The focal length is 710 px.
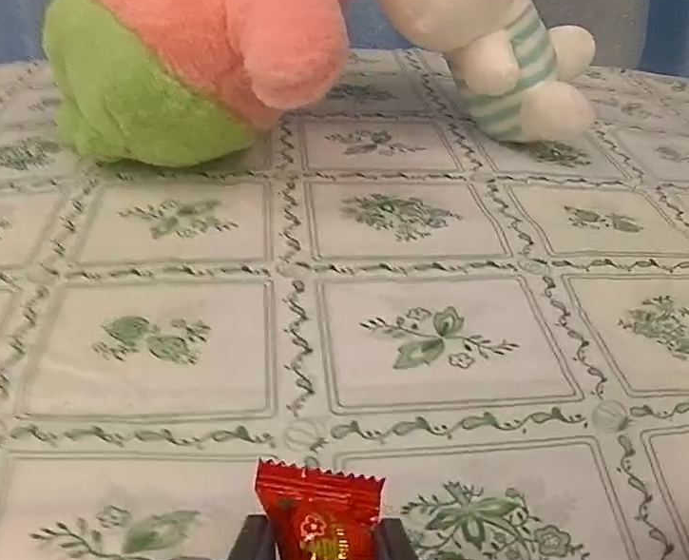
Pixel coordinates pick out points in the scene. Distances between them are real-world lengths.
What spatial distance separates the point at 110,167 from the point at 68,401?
16.9cm

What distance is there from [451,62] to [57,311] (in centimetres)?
23.9

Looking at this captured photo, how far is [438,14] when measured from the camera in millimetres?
339

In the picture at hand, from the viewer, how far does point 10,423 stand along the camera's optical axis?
20.3 centimetres

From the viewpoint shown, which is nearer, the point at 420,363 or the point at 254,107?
the point at 420,363

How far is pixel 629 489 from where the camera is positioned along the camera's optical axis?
0.642 ft

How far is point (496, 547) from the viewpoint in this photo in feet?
0.585

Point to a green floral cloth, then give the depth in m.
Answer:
(395, 236), 0.302 m

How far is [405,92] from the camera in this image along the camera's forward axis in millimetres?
457

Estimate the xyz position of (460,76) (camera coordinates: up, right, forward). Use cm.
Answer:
(11.2, 6.3, 37.4)

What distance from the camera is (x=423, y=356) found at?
240 mm

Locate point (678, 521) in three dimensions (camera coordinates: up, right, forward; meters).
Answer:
(-0.069, 0.100, 0.185)

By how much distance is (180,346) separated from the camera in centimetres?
23.7

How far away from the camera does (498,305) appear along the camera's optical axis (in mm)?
266

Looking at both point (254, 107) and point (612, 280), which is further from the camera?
point (254, 107)

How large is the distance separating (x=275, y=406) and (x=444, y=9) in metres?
0.224

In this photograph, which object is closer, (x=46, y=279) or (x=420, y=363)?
(x=420, y=363)

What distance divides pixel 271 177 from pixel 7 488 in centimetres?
20.5

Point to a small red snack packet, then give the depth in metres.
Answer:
(321, 550), 0.139 metres
